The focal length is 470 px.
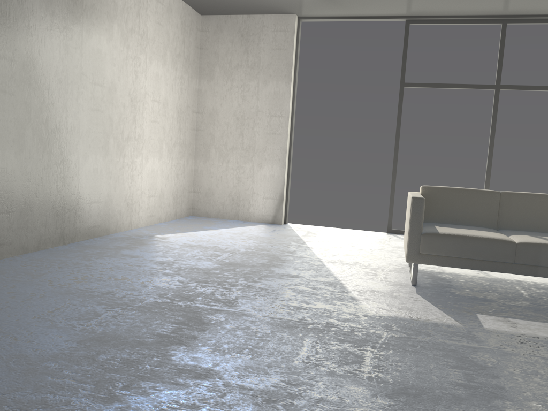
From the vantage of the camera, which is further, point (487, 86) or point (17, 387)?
point (487, 86)

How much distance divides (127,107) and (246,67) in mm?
1849

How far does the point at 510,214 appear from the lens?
3.52 meters

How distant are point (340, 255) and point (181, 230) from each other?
172 cm

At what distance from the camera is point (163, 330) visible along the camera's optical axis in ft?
6.77

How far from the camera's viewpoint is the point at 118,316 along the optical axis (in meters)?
2.21

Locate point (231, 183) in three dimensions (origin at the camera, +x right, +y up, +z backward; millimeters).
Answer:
(-531, 277, -5923)

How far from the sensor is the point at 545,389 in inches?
68.3

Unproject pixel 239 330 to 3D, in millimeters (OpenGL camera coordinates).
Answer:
(-154, -561, -2123)

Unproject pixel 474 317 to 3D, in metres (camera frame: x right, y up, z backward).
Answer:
(1.08, -0.60, -2.56)

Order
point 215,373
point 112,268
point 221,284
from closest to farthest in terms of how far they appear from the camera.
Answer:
1. point 215,373
2. point 221,284
3. point 112,268

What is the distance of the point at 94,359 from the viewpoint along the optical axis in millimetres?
1734

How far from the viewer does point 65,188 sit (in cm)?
370

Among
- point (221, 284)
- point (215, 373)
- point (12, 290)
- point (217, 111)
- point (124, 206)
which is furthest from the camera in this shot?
point (217, 111)

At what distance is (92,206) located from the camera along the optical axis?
4057 millimetres

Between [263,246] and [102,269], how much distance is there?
157 centimetres

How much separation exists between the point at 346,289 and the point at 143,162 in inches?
108

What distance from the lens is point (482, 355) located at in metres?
2.02

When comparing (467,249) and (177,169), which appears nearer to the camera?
(467,249)

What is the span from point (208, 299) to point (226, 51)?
4.05 m

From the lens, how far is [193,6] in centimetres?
552

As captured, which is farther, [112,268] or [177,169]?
[177,169]

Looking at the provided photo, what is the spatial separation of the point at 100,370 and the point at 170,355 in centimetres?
26
